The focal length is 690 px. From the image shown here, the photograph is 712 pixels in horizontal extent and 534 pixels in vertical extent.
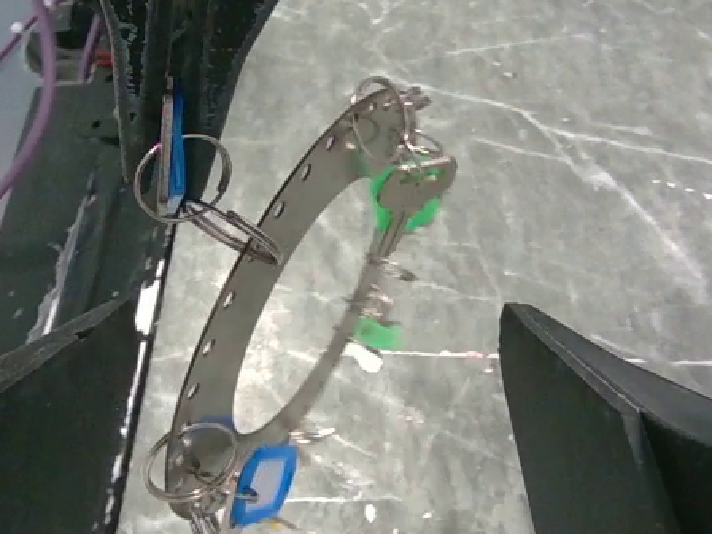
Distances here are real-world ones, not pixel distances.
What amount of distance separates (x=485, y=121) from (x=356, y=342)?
167 mm

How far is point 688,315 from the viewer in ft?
1.240

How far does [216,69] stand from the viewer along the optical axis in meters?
0.110

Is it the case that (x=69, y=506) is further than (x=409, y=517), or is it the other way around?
(x=409, y=517)

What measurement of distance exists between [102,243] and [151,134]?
33.7 cm

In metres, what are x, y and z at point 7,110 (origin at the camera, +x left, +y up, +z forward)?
(0.254, 0.114, 0.489)

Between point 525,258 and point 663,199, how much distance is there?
90 millimetres

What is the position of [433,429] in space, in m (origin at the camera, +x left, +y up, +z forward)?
(-0.040, -0.085, 0.369)

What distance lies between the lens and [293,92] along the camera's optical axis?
46.9 centimetres

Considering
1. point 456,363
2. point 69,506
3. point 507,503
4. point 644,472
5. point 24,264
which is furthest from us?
point 24,264

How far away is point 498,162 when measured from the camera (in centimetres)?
42.9

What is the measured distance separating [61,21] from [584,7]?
384 millimetres

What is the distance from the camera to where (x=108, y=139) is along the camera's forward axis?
0.462m

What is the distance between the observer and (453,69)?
46.2 cm

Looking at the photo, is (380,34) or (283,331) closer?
(283,331)

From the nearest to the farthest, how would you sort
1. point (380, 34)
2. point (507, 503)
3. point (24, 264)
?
1. point (507, 503)
2. point (24, 264)
3. point (380, 34)

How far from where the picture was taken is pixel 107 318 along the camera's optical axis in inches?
5.31

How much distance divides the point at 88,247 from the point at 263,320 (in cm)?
12.8

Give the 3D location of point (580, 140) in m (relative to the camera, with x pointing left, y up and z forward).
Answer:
(-0.140, 0.079, 0.428)

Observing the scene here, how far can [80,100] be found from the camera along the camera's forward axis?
48.1cm

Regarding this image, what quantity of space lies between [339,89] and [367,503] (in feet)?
0.870

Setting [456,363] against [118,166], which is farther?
[118,166]

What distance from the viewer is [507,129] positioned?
1.438ft
